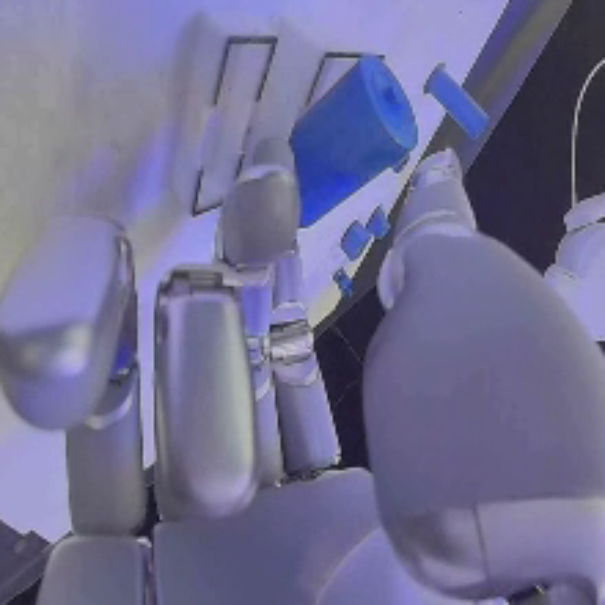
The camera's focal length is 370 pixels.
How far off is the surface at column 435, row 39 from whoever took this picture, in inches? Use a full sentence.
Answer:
Measured from the camera, the surface at column 435, row 39 is 7.7 inches away.
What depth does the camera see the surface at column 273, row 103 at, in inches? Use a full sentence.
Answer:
Judging by eye, the surface at column 273, row 103 is 4.7 inches from the camera.
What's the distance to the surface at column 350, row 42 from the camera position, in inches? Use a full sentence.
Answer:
The range from the camera to the surface at column 350, row 42 is 5.7 inches.
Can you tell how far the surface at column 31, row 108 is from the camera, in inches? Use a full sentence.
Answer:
Judging by eye, the surface at column 31, row 108 is 2.9 inches from the camera.
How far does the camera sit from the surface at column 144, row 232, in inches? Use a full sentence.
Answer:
From the lens, the surface at column 144, row 232 is about 5.3 inches away.
